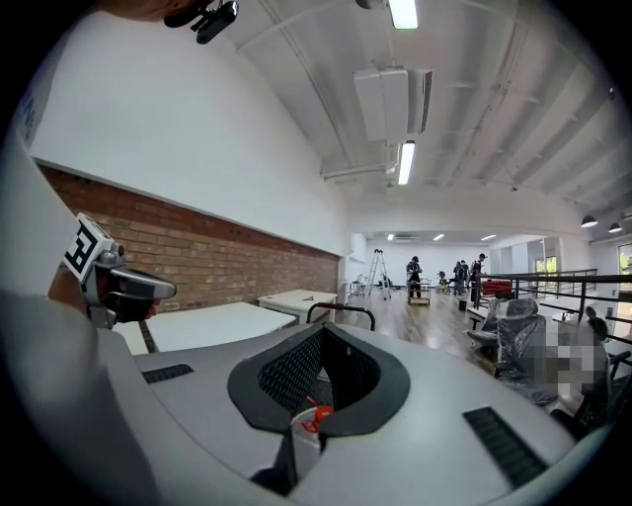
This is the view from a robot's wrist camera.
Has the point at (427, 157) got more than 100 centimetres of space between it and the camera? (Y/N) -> Y
